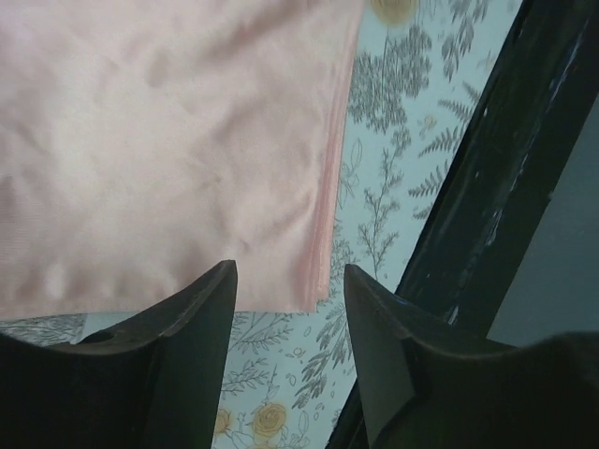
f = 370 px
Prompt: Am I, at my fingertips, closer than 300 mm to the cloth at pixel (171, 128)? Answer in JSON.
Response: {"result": true}

